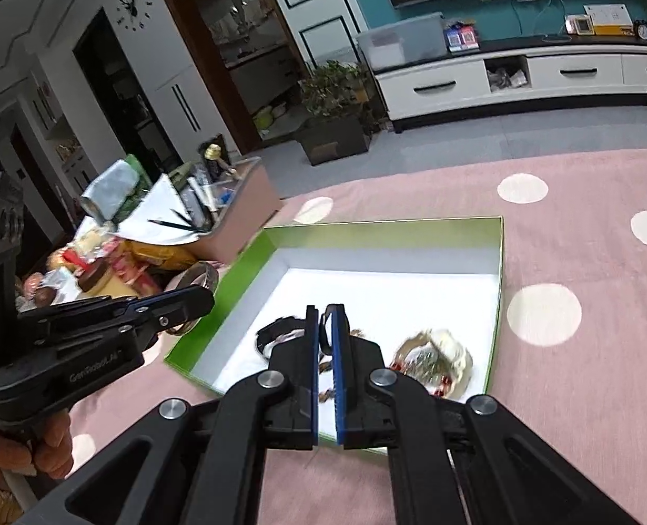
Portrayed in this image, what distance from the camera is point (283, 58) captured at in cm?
326.9

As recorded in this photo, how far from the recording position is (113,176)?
567mm

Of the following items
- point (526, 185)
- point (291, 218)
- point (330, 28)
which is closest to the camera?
point (526, 185)

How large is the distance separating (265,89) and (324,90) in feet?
5.476

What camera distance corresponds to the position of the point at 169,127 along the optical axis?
8.858 feet

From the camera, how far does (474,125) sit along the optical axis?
4.812ft

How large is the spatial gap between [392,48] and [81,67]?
3.533m

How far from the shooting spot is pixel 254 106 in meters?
2.942

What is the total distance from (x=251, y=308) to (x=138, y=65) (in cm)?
312.1

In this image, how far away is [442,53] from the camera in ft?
4.387

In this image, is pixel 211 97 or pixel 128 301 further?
pixel 211 97

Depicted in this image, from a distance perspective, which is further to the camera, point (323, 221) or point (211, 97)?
point (211, 97)

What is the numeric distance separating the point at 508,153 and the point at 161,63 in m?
2.750

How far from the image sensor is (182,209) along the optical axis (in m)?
0.522

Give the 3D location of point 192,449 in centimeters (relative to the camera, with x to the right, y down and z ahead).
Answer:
(-3.3, 4.8, 6.7)

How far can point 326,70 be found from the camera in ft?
5.501

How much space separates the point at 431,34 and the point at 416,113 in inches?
18.02

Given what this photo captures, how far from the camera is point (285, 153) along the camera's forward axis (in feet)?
7.362

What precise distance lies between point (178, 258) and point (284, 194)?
49.45 inches

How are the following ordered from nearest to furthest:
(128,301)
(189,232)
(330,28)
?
(128,301)
(189,232)
(330,28)

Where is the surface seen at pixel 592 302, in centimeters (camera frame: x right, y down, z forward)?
(24.1, 4.3, 21.6)

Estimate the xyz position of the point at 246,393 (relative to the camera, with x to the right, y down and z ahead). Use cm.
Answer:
(-2.0, 3.5, 7.9)

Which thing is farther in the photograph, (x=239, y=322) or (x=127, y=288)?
(x=127, y=288)
